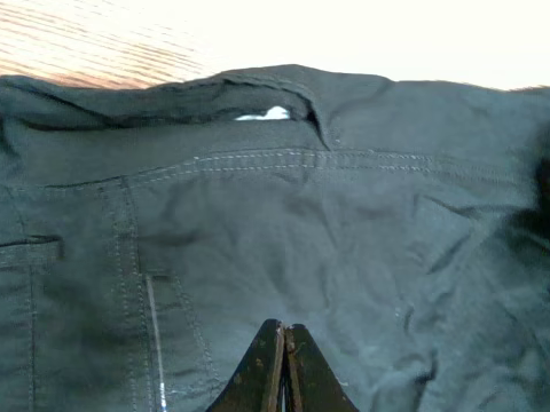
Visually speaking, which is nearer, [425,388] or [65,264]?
[65,264]

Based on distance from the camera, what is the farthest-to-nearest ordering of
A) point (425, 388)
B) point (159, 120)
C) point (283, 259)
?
point (425, 388) > point (283, 259) > point (159, 120)

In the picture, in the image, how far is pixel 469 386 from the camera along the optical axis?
267 millimetres

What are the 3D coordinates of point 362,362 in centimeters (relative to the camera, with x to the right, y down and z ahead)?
(5.9, 10.6, 24.9)

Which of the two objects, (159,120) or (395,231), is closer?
(159,120)

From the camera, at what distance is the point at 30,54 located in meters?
0.194

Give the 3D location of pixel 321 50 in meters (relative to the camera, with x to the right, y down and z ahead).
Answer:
(0.028, -0.093, 0.223)

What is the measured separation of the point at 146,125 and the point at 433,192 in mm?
185

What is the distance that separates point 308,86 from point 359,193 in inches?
2.89

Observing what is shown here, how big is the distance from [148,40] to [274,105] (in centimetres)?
7.7

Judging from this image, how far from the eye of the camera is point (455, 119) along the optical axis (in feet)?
0.804

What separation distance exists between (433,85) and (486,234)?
0.111 metres

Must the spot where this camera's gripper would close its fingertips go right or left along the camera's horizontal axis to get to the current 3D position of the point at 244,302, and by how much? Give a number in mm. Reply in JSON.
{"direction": "left", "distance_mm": 21}

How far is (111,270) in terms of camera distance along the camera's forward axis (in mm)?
218

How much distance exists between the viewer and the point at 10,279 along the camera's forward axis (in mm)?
208

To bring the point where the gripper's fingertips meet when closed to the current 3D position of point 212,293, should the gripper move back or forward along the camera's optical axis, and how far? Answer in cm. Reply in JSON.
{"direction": "forward", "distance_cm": 13.1}

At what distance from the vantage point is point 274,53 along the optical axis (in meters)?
0.218

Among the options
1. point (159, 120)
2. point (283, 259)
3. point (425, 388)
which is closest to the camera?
point (159, 120)

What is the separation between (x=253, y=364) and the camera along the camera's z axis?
0.069m

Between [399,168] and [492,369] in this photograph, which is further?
[492,369]

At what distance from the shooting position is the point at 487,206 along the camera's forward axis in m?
0.254

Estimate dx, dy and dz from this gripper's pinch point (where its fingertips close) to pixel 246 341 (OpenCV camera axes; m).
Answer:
(-0.019, 0.050, 0.134)

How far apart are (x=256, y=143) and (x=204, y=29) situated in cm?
6.9

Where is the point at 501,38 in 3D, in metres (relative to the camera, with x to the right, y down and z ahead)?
(0.153, -0.114, 0.245)

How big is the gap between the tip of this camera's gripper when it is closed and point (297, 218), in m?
0.138

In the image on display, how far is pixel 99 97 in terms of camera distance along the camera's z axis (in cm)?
19.9

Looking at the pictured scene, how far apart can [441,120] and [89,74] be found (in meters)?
0.214
